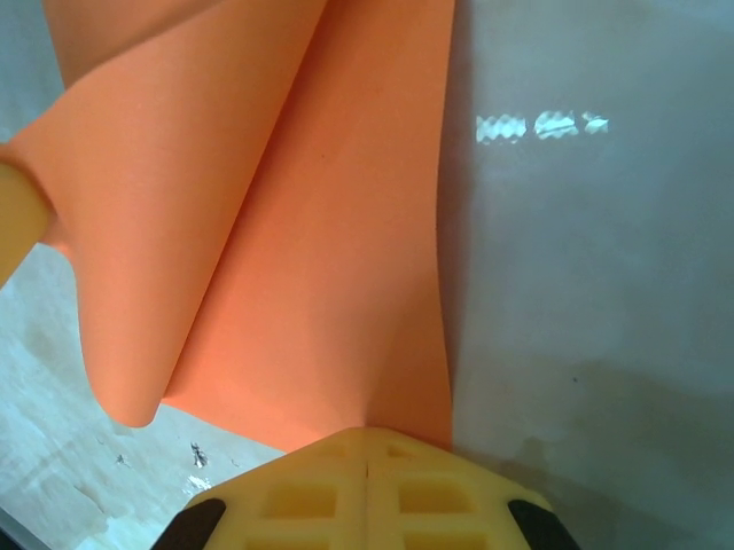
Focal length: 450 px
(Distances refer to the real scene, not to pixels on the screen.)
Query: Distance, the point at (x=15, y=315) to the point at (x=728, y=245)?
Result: About 218 mm.
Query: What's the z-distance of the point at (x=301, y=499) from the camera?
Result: About 71 mm.
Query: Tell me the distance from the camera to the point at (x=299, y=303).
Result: About 84 mm.
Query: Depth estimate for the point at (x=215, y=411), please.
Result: About 111 mm.
